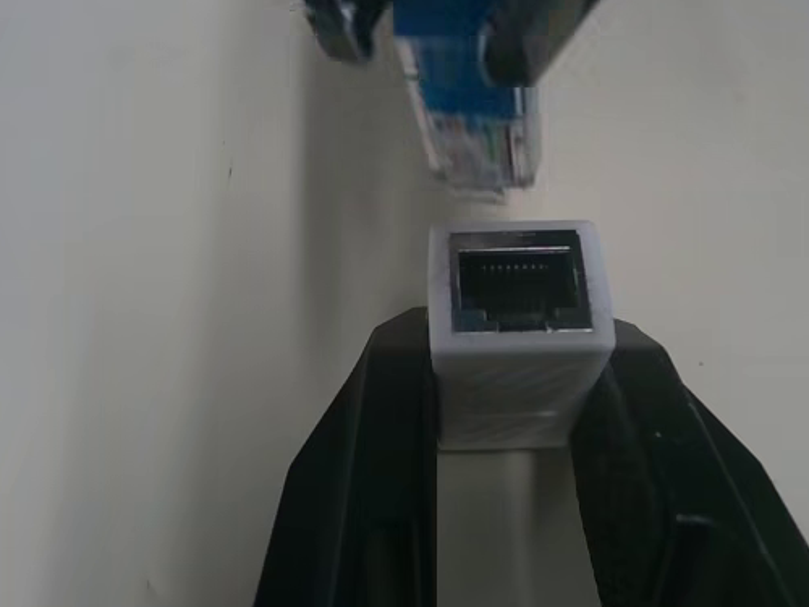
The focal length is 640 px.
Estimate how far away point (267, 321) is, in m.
0.103
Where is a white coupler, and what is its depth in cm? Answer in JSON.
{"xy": [513, 326], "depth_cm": 7.3}
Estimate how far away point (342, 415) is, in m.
0.069
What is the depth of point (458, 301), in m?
0.075
